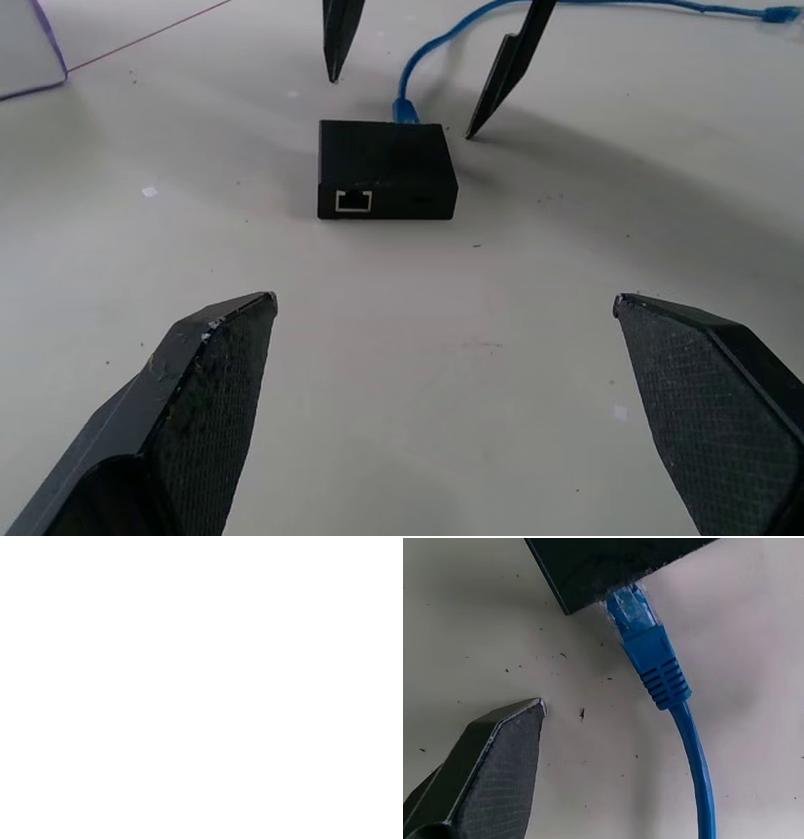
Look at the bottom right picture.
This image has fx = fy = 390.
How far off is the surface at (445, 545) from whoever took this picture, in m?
0.094 m
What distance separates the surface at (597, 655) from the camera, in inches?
4.1 in
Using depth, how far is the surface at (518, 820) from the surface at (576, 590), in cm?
4.9 cm
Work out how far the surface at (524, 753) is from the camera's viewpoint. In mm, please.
87 mm
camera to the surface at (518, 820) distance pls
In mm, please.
81 mm
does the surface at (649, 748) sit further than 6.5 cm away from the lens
yep
